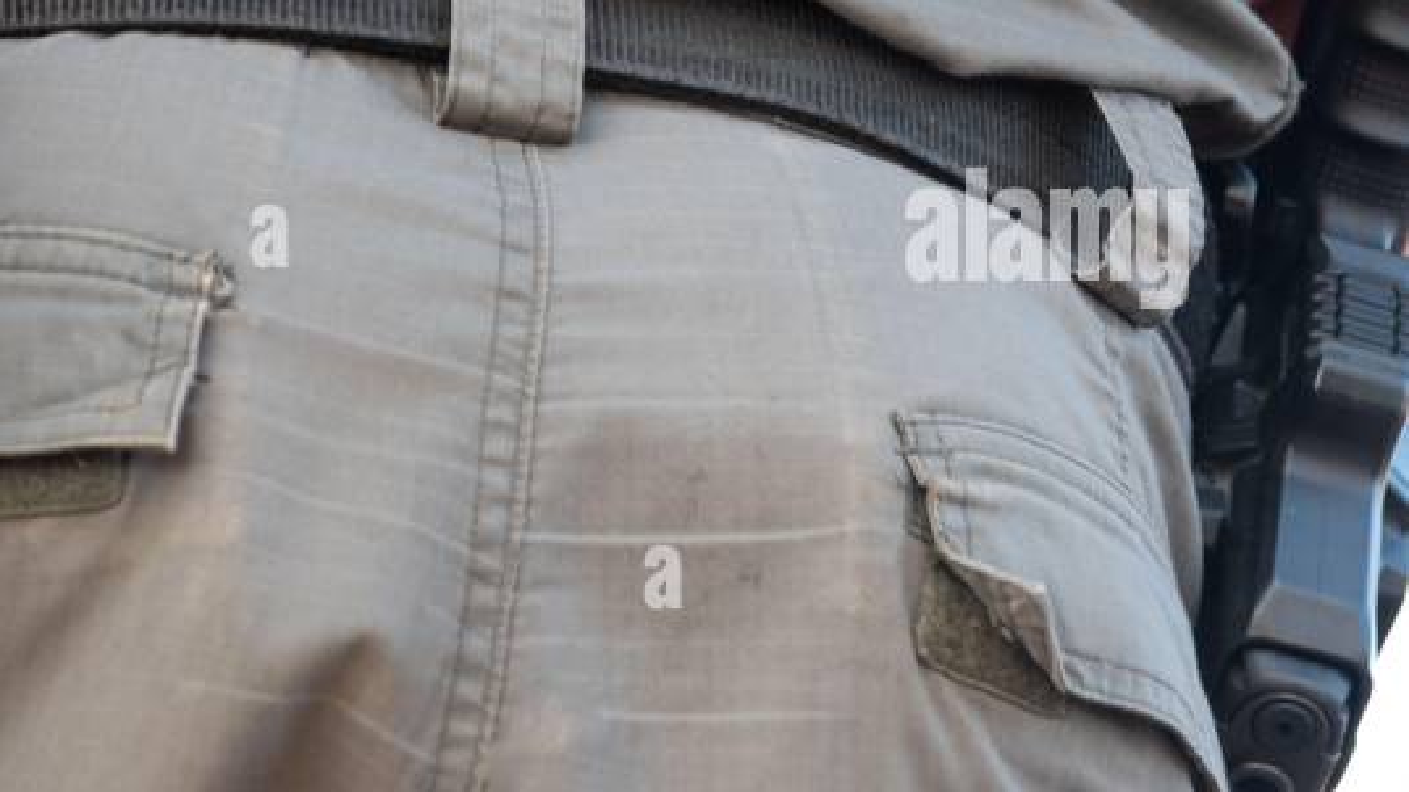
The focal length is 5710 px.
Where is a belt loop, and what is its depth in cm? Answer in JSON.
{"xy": [1147, 213], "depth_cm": 116.4}
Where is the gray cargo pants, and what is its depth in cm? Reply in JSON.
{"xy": [452, 691], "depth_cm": 104.9}
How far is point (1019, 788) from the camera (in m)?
1.080
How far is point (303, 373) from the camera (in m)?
1.055
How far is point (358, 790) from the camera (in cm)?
104.4
